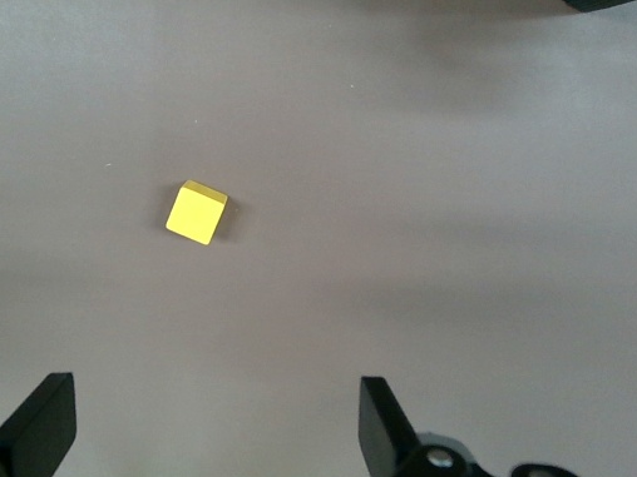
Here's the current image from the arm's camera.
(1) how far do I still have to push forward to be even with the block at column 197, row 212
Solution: About 35.5 cm along the axis.
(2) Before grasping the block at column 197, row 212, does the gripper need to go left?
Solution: yep
